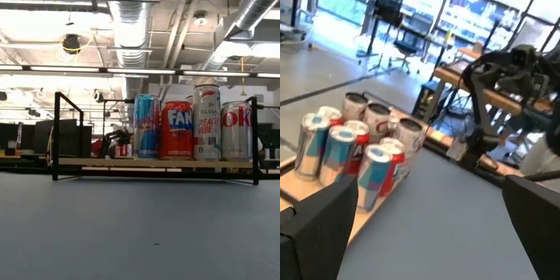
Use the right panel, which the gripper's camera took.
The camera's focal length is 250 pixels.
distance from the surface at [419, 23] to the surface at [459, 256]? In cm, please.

411.2 centimetres

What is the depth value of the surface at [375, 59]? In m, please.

4.860 metres

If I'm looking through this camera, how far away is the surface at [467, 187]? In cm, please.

79.7 centimetres

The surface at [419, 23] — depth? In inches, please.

160.1 inches

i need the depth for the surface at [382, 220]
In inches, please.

21.9 inches

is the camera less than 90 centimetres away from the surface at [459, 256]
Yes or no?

Yes

